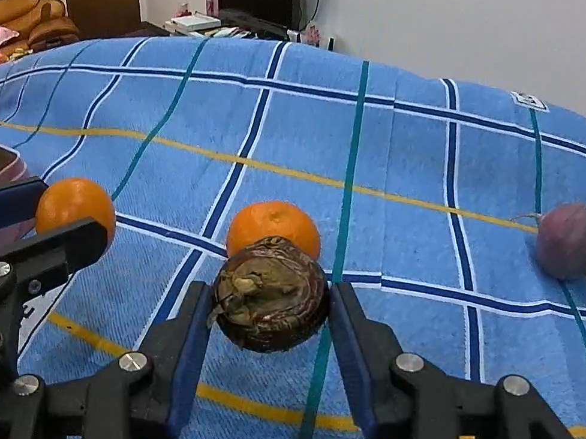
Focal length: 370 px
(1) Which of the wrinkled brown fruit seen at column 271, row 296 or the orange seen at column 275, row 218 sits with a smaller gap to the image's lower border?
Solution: the wrinkled brown fruit
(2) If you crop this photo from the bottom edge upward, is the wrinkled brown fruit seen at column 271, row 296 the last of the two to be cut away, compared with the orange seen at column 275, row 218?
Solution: no
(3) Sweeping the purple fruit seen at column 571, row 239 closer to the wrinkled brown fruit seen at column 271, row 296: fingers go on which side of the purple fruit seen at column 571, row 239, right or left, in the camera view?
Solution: right
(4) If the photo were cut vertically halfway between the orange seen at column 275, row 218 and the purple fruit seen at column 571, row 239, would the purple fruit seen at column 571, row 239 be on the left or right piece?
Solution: right
